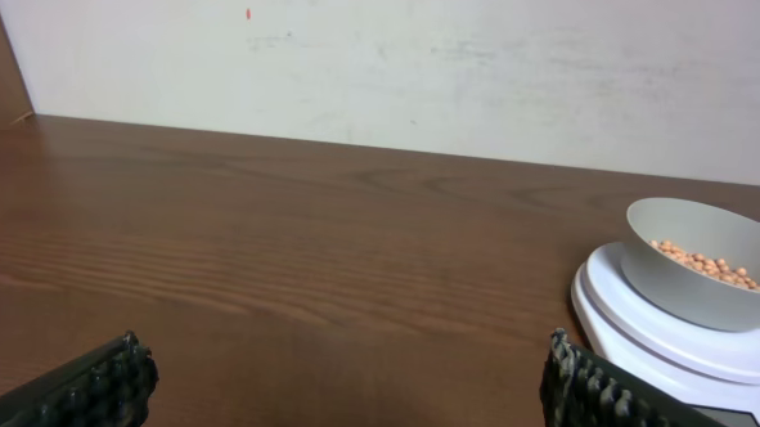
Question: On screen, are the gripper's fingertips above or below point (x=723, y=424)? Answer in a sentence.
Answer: The gripper's fingertips appear above point (x=723, y=424) in the image.

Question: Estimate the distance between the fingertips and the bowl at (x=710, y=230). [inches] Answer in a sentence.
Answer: Right now, the bowl at (x=710, y=230) is 15.3 in from the gripper tips.

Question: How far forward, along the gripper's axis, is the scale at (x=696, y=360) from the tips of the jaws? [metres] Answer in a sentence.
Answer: To be level with the scale at (x=696, y=360), the gripper must still advance 0.132 m.

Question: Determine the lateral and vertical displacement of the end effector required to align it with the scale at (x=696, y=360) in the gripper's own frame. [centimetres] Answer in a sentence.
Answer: To center the scale at (x=696, y=360) on the tool axis, the gripper moves 22.7 cm right and 13.1 cm down.

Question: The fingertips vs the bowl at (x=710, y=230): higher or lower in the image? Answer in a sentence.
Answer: The fingertips are lower in the image.

